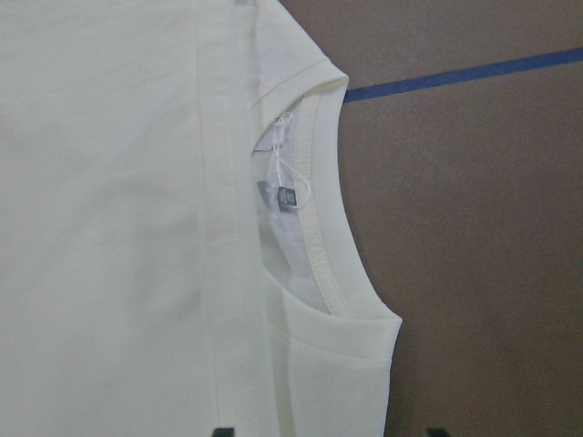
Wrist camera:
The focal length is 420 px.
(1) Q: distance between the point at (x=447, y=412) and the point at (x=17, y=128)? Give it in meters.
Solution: 0.345
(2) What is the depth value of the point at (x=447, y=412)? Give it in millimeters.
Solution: 209
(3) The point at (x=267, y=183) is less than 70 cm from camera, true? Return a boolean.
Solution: true
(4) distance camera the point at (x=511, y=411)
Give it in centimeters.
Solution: 20.5
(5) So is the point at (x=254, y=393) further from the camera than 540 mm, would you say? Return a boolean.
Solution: false
